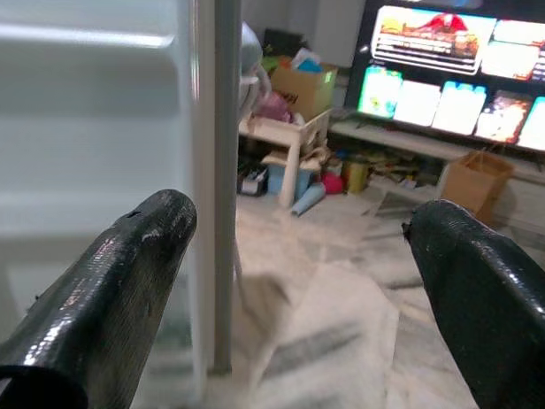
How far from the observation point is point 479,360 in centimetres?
7.2

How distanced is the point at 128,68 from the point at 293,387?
890 millimetres

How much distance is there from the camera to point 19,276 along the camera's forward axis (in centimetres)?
46.2

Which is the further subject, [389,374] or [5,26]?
[389,374]

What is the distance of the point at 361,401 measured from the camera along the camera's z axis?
942 mm

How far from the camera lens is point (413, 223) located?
104 millimetres

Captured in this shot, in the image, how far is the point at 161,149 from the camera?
1.382 ft

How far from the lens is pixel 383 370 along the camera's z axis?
3.363ft

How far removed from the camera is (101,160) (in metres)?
0.412

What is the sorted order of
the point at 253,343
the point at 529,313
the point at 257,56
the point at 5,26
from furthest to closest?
1. the point at 253,343
2. the point at 257,56
3. the point at 5,26
4. the point at 529,313

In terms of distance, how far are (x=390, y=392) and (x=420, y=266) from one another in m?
1.045

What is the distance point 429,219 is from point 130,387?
0.080 meters

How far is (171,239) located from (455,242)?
66 mm

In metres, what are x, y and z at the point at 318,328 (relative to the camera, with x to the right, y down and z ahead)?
(0.146, 0.394, 1.125)

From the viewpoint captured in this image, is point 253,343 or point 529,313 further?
point 253,343

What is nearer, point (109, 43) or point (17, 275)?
point (109, 43)

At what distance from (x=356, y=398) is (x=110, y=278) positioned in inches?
41.32

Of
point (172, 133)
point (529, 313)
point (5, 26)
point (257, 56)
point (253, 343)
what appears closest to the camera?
point (529, 313)

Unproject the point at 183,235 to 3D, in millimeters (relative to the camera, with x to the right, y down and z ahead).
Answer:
(-24, 8, 94)

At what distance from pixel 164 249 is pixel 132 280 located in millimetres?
15

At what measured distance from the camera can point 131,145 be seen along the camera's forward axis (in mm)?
411

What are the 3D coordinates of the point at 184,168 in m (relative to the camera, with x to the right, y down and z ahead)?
(-0.108, -0.044, 0.433)

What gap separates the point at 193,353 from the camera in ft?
1.797
